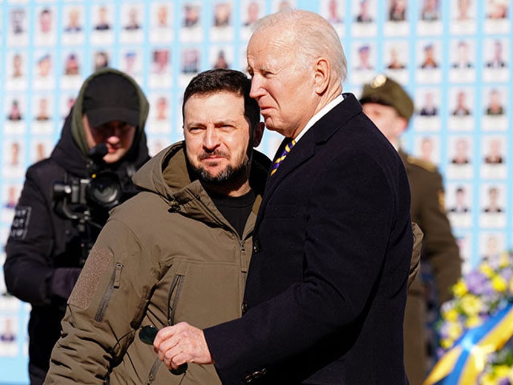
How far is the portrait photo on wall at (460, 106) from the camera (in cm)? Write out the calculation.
Edge pixels: (460, 87), (460, 130)
Actual size ≈ 21.7 cm
Size in pixels = 130 - 87 = 43 px
Focal length ≈ 2290 px
Distance = focal length · actual size / size in pixels = 2290 · 21.7 / 43 = 1155.7 cm
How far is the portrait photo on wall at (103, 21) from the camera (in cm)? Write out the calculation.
Edge pixels: (102, 3), (102, 45)
Actual size ≈ 22.4 cm
Size in pixels = 45 - 3 = 42 px
Distance = focal length · actual size / size in pixels = 2290 · 22.4 / 42 = 1221.3 cm
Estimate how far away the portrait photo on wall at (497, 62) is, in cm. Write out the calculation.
Edge pixels: (496, 38), (496, 81)
Actual size ≈ 21.1 cm
Size in pixels = 81 - 38 = 43 px
Distance = focal length · actual size / size in pixels = 2290 · 21.1 / 43 = 1123.7 cm
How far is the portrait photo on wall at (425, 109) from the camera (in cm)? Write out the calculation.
Edge pixels: (427, 88), (427, 131)
Actual size ≈ 21.8 cm
Size in pixels = 131 - 88 = 43 px
Distance = focal length · actual size / size in pixels = 2290 · 21.8 / 43 = 1161.0 cm
